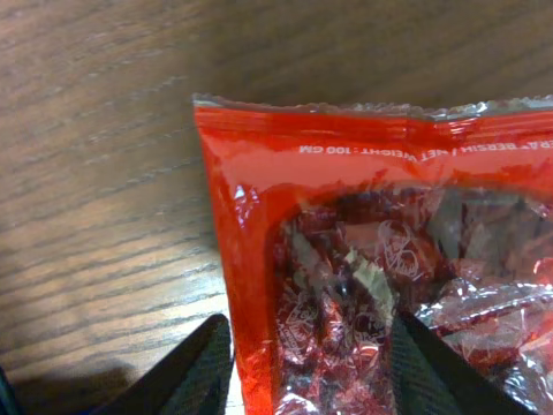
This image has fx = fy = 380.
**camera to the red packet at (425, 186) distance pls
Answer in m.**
0.090 m

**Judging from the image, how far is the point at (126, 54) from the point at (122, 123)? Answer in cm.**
1.9 cm

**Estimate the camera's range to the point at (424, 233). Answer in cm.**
9.1 cm

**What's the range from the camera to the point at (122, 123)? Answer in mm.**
114 mm

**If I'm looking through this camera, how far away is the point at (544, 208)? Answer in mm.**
91 mm

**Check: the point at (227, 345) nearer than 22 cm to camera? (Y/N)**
Y

